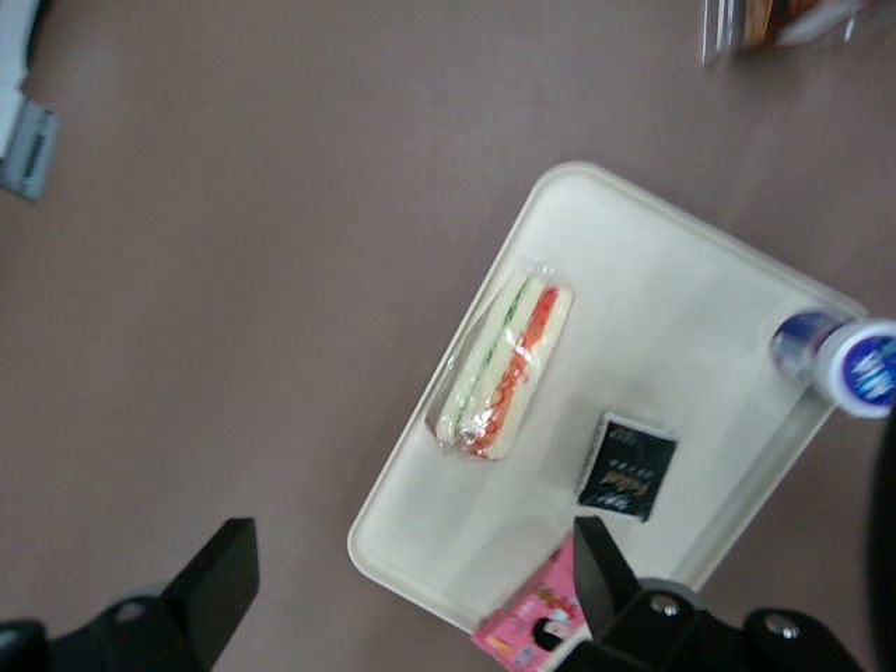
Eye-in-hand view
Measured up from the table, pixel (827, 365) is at 8 cm.
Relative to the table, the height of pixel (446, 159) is 0 cm.
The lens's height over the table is 41 cm.
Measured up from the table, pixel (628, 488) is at 3 cm.
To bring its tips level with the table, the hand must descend 27 cm.
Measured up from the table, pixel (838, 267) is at 0 cm.
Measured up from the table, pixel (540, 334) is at 5 cm.
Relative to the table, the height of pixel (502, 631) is 4 cm.
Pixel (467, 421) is 10 cm above the table.
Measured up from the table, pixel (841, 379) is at 8 cm.
